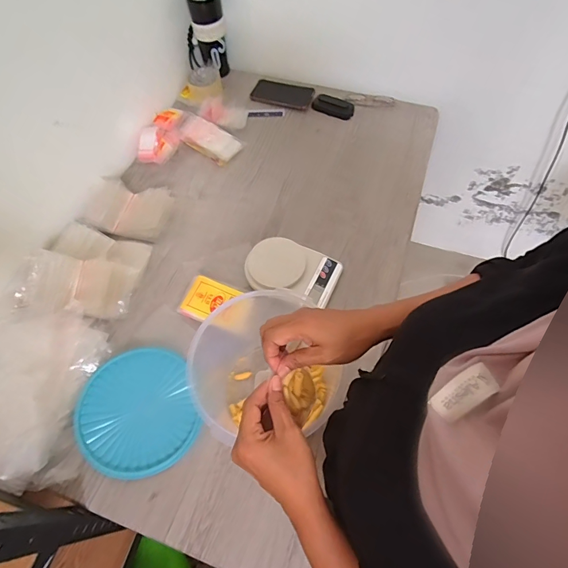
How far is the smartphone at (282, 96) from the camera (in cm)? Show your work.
Edges: (252, 89), (312, 100)
Actual span across the line of sight ≈ 16.3 cm
Span in the image = sqrt((312 - 252)^2 + (100 - 89)^2) = 61 px
Focal length ≈ 380 px
Distance = focal length * actual span / span in the image = 380 * 16.3 / 61 = 101.5 cm
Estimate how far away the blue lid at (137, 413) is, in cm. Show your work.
Edges: (137, 348), (137, 480)
Actual span across the line of sight ≈ 22.5 cm
Span in the image = 480 - 348 = 132 px
Distance = focal length * actual span / span in the image = 380 * 22.5 / 132 = 64.8 cm
